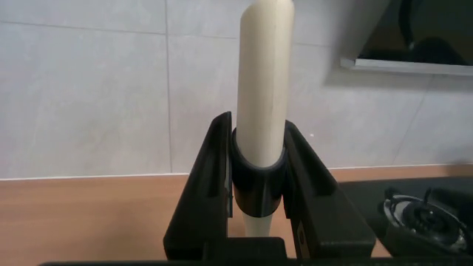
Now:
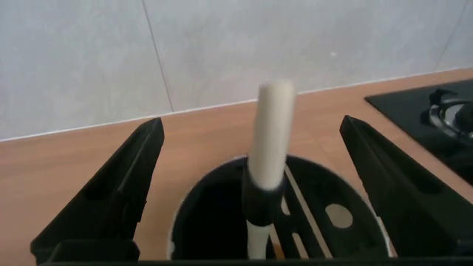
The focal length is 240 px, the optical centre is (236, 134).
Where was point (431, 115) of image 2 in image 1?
[385, 207]
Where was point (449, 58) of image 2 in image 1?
[402, 158]
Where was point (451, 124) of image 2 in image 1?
[398, 218]
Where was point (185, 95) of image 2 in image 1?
[184, 160]
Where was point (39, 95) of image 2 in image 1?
[55, 143]
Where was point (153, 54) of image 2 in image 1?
[165, 125]
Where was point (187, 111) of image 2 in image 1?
[184, 174]
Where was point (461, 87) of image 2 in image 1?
[410, 184]
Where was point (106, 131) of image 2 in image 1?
[109, 184]
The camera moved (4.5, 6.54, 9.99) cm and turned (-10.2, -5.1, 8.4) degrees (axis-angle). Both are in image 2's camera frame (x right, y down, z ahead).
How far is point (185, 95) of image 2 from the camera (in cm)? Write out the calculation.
Match in image 1: (184, 160)
Lens distortion: small
Without the rotation = (184, 160) rotated by (10.2, 5.1, -8.4) degrees = (207, 123)
Disparity in y = 123 - 95 = 28 px
Pixels from centre = 123 - 134 = -11 px
Depth = (focal length * move down - pixels from centre * move ahead) / disparity = (240 * 6.54 - (-11) * 9.99) / 28 = (1569.6 - (-109.89)) / 28 = 1679.49 / 28 = 60.0 cm
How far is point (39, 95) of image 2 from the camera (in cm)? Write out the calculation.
Match in image 1: (55, 143)
Lens distortion: too large to triangulate
Estimated depth ≈ 53.4 cm
